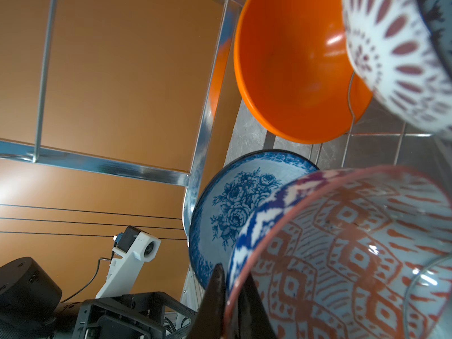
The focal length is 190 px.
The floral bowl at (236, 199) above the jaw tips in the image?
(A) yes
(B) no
A
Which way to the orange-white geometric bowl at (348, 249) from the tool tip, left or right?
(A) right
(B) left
A
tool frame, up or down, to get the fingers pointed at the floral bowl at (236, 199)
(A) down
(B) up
A
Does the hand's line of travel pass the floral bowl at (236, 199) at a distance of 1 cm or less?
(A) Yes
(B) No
B
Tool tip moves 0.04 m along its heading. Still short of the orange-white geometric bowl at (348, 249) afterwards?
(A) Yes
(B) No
B
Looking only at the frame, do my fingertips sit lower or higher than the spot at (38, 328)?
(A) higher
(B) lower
A
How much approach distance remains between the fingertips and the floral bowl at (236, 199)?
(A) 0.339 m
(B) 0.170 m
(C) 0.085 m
C
